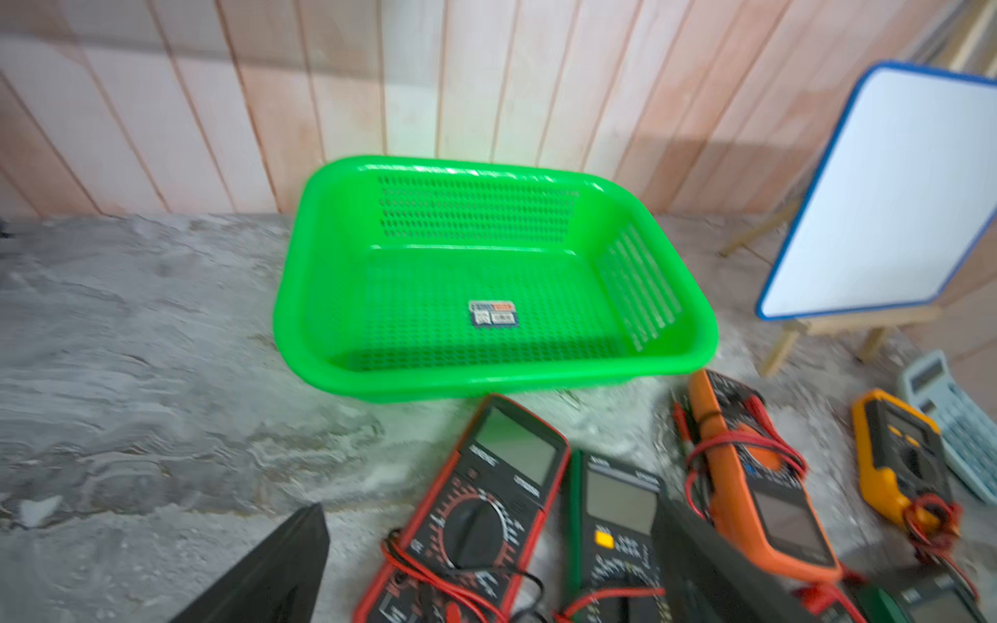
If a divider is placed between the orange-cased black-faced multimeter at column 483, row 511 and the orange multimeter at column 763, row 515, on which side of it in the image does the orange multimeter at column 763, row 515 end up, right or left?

right

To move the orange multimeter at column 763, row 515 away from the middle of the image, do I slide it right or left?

right

